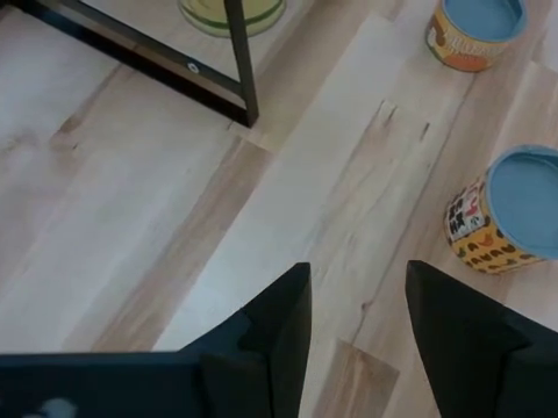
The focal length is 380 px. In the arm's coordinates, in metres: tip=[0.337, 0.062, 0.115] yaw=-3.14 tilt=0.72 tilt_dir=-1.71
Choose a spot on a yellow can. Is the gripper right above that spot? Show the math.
Yellow can: at (474, 27)
Going straight down, the gripper lands at: (318, 317)
Gap right in the image ≈ 0.107 m
Gap up in the image ≈ 0.198 m
Image right, in the arm's axes = (cos(yaw), sin(yaw)) = (cos(-3.14), sin(-3.14)) = (-1.000, -0.002)
Image up, in the arm's axes = (-sin(yaw), cos(yaw)) = (0.002, -1.000)
Move = gap right × image right + gap up × image up = 0.107 × (-1.000, -0.002) + 0.198 × (0.002, -1.000) = (-0.107, -0.198) m
New position = tip + move = (0.337, 0.062) + (-0.107, -0.198) = (0.230, -0.136) m
Length of the move = √((-0.107)² + (-0.198)²) = 0.225 m
Lined up (within 0.02 m)? 0.225 ≥ 0.02, so no
